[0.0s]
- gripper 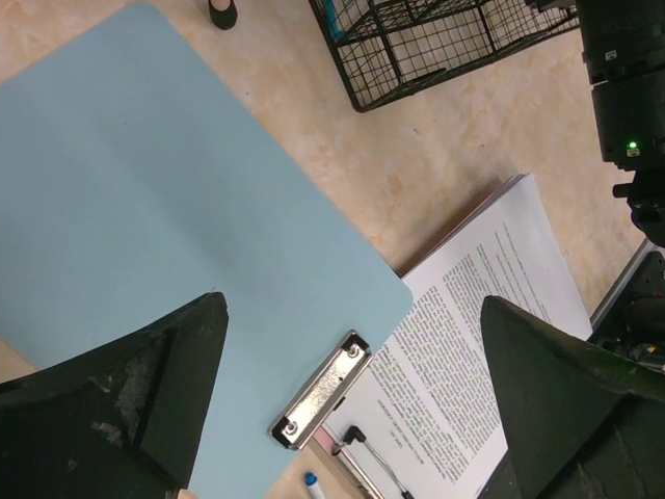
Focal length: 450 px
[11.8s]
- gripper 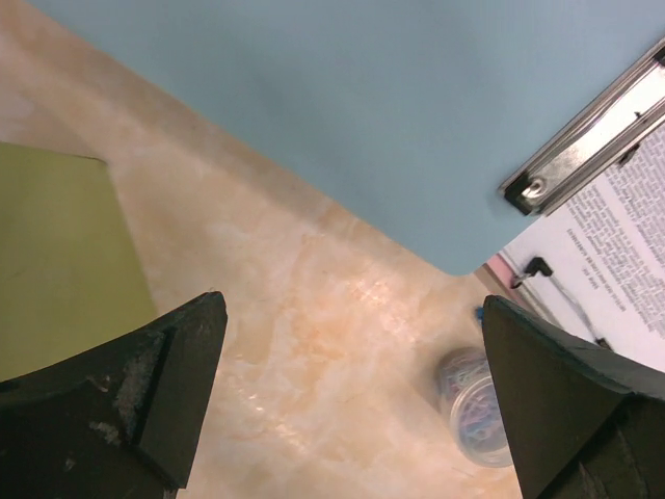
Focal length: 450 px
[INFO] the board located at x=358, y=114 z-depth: 20.4 cm.
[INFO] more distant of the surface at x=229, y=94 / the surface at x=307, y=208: The surface at x=307, y=208.
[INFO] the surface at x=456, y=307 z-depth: 31.5 cm.
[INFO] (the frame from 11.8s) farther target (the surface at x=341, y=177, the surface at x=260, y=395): The surface at x=260, y=395.
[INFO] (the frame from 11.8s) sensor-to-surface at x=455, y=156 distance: 20.9 cm.
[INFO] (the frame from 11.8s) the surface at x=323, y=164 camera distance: 21.7 cm.
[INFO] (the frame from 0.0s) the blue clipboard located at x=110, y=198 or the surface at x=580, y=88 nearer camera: The blue clipboard located at x=110, y=198.
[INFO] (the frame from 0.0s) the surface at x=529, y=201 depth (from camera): 43.9 cm.
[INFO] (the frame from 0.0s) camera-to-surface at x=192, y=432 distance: 12.1 cm.
